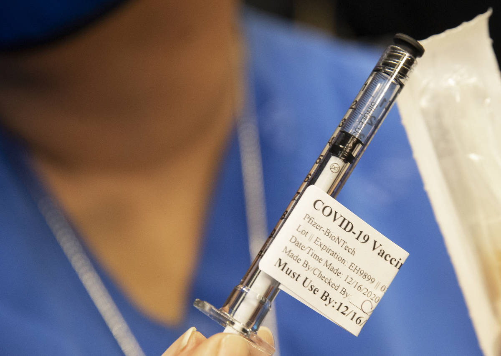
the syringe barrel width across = 0.9 centimeters.
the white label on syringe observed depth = 12.3 centimeters.
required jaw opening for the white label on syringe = 3.0 centimeters.
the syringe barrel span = 8.4 centimeters.
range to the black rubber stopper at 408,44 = 12.4 centimeters.
